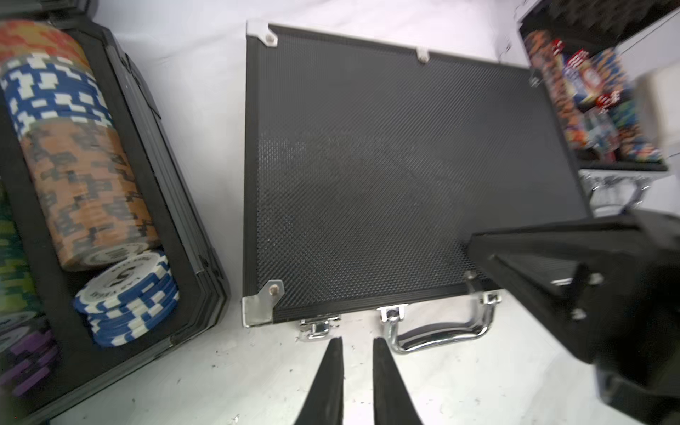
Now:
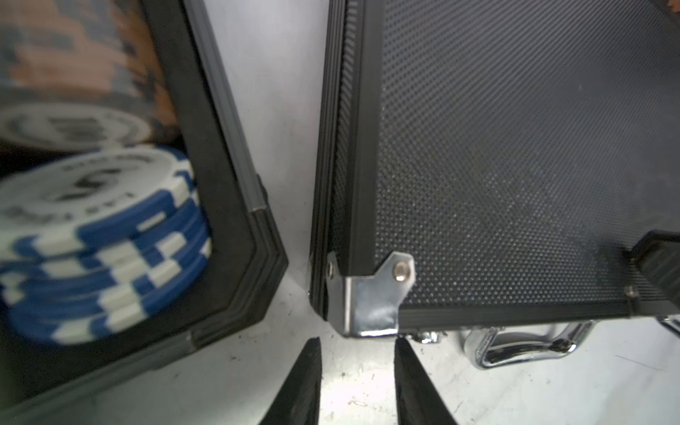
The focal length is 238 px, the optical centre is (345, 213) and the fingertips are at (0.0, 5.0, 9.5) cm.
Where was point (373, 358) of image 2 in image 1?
[313, 356]
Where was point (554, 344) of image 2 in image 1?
[474, 329]
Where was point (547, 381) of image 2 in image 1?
[476, 360]
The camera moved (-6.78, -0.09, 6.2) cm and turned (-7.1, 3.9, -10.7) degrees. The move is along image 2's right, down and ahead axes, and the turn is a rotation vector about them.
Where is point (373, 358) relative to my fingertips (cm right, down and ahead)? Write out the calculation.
In image 1: (313, 356)
Lens distortion: small
Without the rotation = (313, 356) rotated by (7.1, -3.9, 10.7) degrees = (277, 311)
Parallax in x = 277 - 373 = -96 px
Pixels from centre = 277 - 345 = -68 px
Depth = (focal length · move right - pixels from centre · move ahead) / parallax = (238 · (-6.78) - (-68) · 6.2) / (-96) = (-1613.64 - (-421.6)) / (-96) = -1192.04 / (-96) = 12.4 cm
Right of the camera ≈ 1.4 cm
Down from the camera ≈ 7.1 cm
Offset = (right, down, depth) - fingertips = (1.4, 7.1, 12.4) - (0.0, 5.0, 9.5) = (1.4, 2.1, 2.9) cm
Would closing now pinch that exact spot? no
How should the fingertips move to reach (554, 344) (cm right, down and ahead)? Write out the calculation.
In image 1: (474, 329)
Lens distortion: small
Without the rotation = (474, 329) rotated by (7.1, -3.9, 10.7) degrees = (429, 310)
Parallax in x = 429 - 554 = -125 px
Pixels from centre = 429 - 345 = 84 px
Depth = (focal length · move right - pixels from centre · move ahead) / parallax = (238 · (-6.78) - 84 · 6.2) / (-125) = (-1613.64 - 520.8) / (-125) = -2134.44 / (-125) = 17.1 cm
Right of the camera ≈ 15.0 cm
Down from the camera ≈ 8.9 cm
Offset = (right, down, depth) - fingertips = (15.0, 8.9, 17.1) - (0.0, 5.0, 9.5) = (15.0, 3.9, 7.6) cm
Would closing now pinch that exact spot? no
